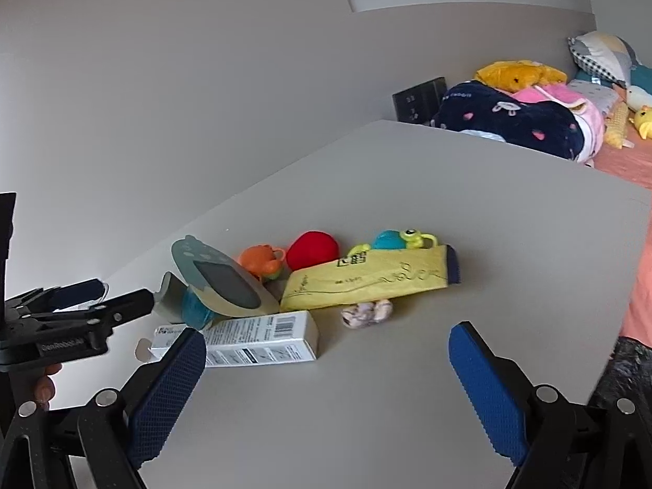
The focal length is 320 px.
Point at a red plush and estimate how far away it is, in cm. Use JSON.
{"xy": [313, 249], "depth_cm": 28.6}
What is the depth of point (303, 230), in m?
0.35
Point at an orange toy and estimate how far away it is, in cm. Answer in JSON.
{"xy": [261, 261], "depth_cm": 28.5}
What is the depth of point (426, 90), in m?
0.62
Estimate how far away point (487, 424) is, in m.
0.07
